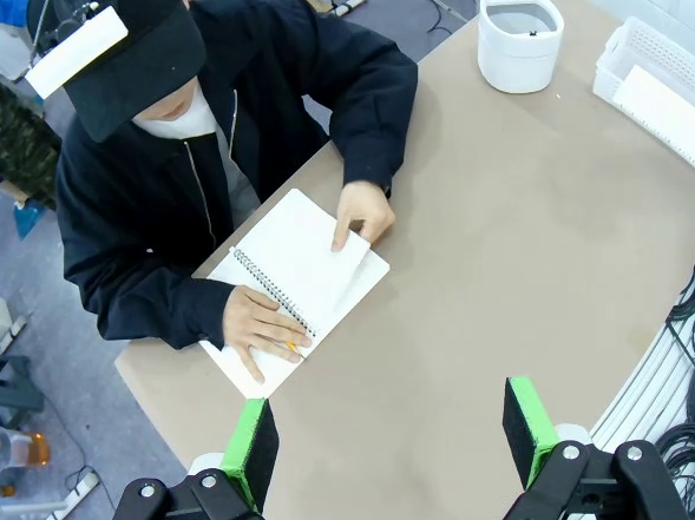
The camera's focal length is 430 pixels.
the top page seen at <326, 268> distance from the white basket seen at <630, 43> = 0.749 m
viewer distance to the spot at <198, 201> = 0.685 m
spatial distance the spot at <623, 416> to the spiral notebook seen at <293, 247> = 0.629 m
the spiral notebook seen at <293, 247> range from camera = 0.648 m
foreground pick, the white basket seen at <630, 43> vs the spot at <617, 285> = The spot at <617, 285>
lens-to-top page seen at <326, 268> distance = 0.626 m
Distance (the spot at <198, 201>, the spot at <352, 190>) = 0.272 m
